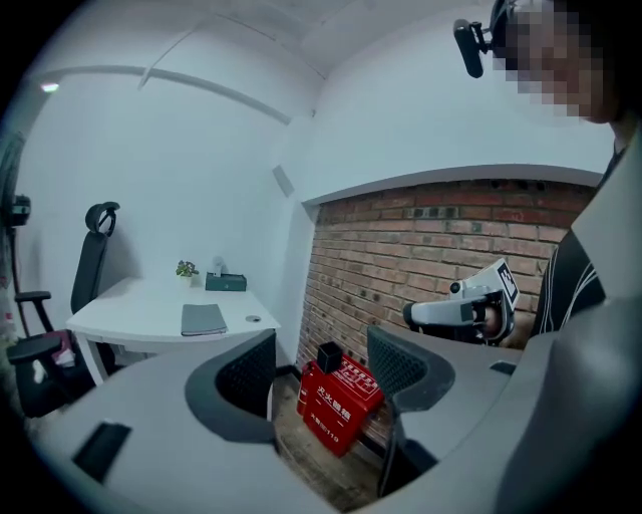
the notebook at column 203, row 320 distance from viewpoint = 43.0 cm.
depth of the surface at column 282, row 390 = 93.3 cm.
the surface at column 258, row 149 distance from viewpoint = 91.7 cm.
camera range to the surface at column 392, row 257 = 64.3 cm.
